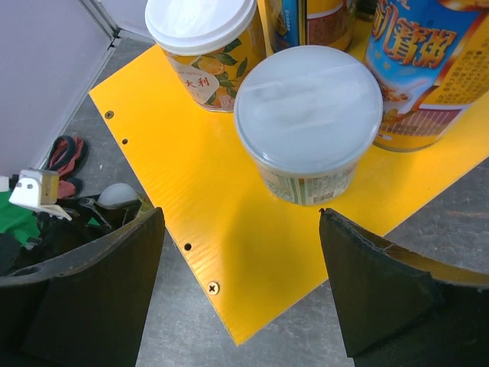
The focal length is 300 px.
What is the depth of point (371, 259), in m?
0.088
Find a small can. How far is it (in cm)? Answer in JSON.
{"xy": [211, 41], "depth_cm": 15.8}
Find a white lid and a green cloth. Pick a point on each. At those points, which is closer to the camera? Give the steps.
White lid: at (308, 106), depth ~ 13.5 cm
Green cloth: at (17, 221), depth ~ 57.1 cm
Compare the depths: 13.5 < 57.1
Answer: white lid
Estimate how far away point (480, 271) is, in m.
0.456
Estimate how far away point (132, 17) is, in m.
0.724
